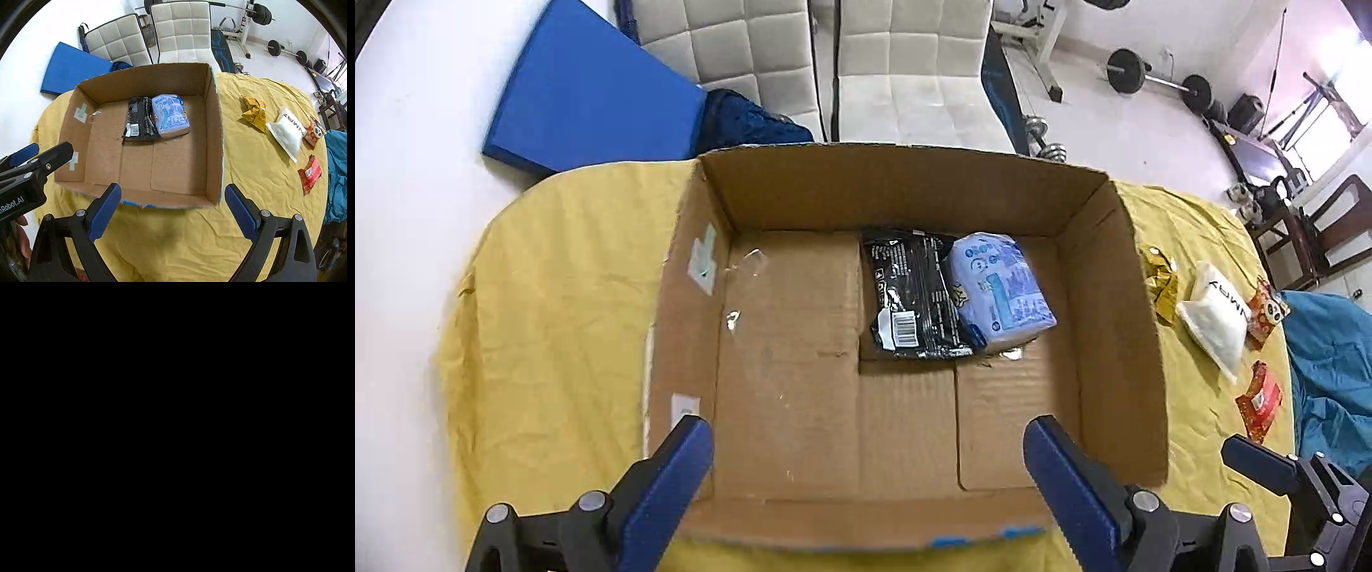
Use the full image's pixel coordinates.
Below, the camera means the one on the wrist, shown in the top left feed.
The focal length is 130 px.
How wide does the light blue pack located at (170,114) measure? It's about 7.4cm across.
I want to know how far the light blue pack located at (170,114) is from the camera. It's about 27.0cm away.
